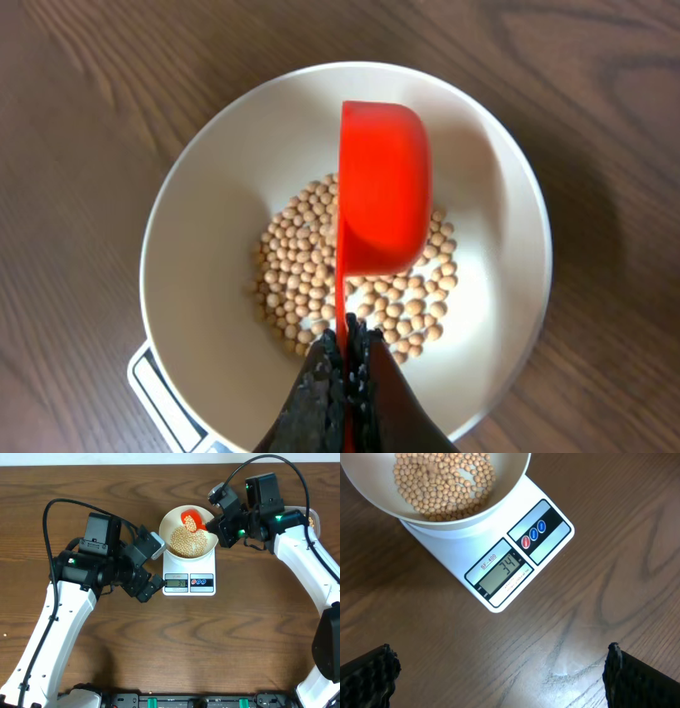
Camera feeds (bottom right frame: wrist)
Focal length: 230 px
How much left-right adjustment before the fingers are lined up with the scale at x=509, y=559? Right: 0.7cm
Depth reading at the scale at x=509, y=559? Around 27.7cm
